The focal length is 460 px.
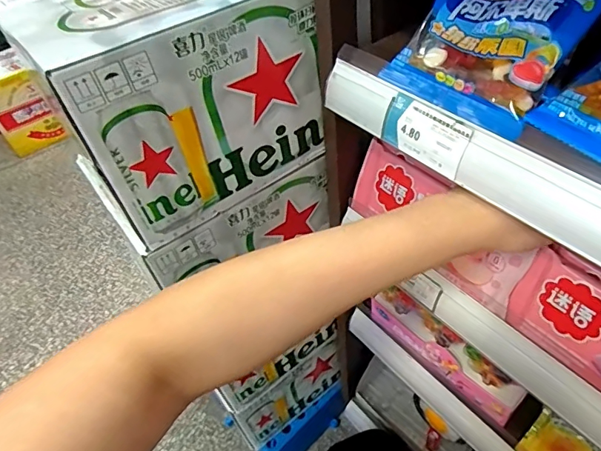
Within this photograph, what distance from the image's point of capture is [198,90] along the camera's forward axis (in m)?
0.359

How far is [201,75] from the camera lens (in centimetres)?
35.5

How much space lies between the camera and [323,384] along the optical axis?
81.3 centimetres

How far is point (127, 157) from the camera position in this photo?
35.7 cm

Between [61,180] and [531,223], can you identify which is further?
[61,180]

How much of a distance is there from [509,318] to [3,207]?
1470 mm

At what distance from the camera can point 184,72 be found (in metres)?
0.345

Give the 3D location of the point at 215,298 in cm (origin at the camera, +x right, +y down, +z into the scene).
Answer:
(-5.2, 4.5, 29.4)

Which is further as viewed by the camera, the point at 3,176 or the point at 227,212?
the point at 3,176

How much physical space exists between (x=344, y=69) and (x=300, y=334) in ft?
0.727

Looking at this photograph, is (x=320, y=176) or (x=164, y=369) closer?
(x=164, y=369)

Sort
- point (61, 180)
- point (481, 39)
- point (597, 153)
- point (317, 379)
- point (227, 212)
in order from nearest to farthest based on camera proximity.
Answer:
1. point (597, 153)
2. point (481, 39)
3. point (227, 212)
4. point (317, 379)
5. point (61, 180)

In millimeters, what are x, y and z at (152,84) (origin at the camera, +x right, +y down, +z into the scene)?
(-105, -102, 337)

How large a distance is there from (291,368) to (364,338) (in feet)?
0.382

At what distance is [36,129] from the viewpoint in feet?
5.258

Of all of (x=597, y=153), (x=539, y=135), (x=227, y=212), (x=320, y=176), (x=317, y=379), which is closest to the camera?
(x=597, y=153)

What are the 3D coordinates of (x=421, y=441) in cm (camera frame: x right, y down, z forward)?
(19.7, 34.8, 73.8)

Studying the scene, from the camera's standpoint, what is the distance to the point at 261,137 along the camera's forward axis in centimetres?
42.1

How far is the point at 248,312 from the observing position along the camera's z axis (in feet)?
0.964

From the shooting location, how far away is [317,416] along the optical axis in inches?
33.54

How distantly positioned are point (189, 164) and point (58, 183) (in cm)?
124.4

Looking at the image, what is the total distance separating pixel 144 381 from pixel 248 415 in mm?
466

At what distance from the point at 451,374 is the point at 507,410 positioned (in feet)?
0.232
